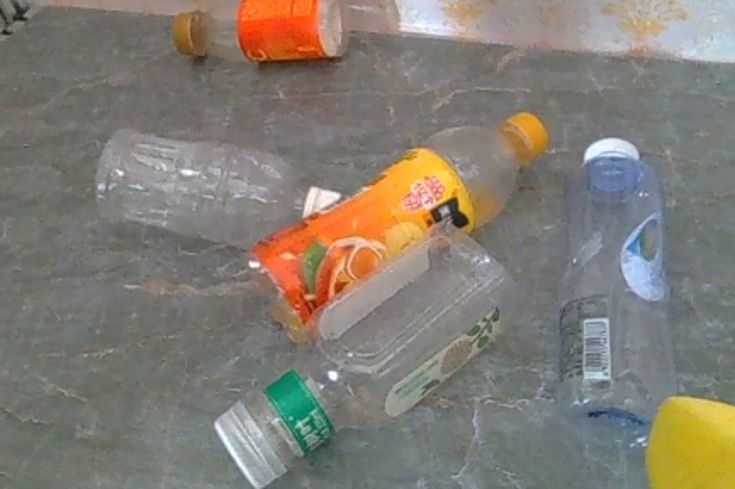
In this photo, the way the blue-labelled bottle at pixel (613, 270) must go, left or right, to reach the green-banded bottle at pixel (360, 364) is left.
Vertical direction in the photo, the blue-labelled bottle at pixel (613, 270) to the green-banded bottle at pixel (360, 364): down.
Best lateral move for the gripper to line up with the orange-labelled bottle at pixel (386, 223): right.
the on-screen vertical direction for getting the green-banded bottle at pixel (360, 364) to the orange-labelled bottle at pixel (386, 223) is up
